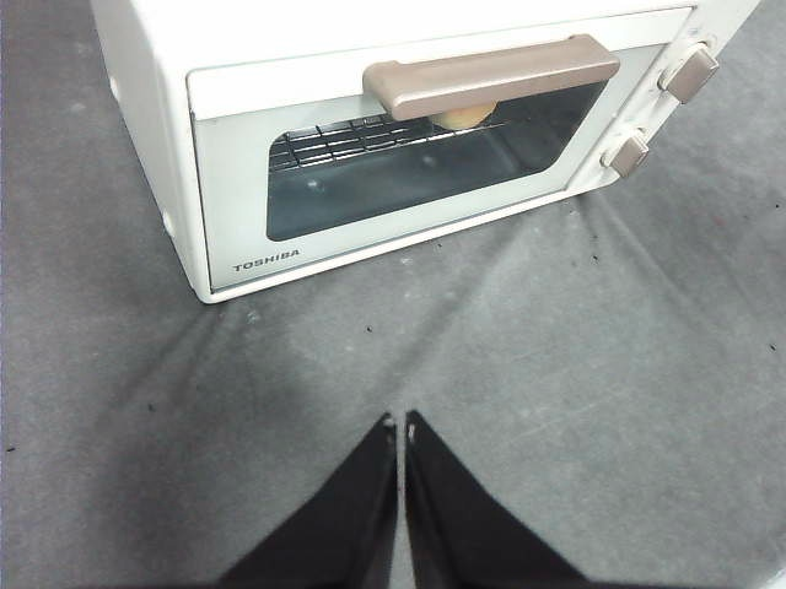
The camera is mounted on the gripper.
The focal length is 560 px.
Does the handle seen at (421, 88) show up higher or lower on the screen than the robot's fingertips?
higher
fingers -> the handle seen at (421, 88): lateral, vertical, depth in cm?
0.9 to the right, then 7.1 up, then 14.1 forward
